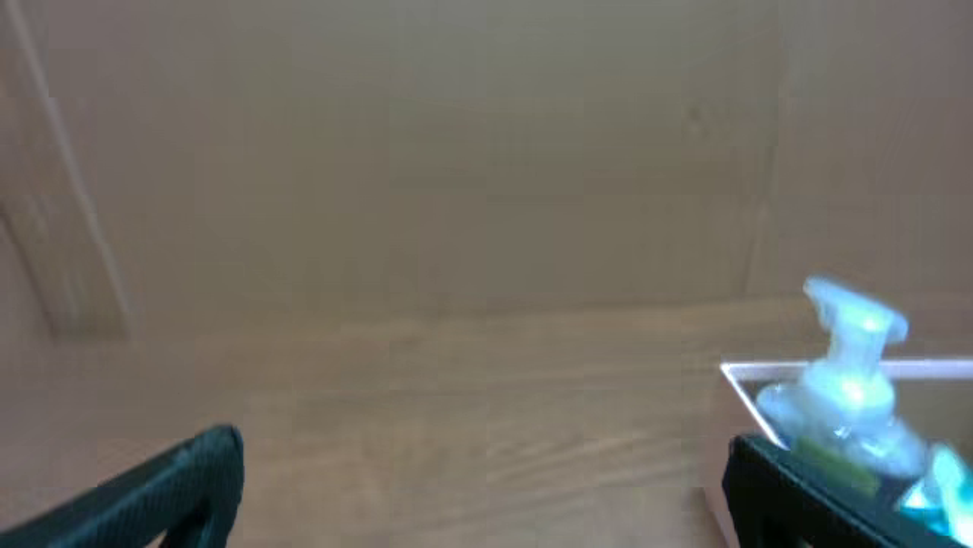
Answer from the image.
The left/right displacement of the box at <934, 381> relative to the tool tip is 28.6 cm right.
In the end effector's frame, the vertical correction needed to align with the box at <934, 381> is 12.7 cm down.
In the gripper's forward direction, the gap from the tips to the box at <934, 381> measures 18.2 cm.
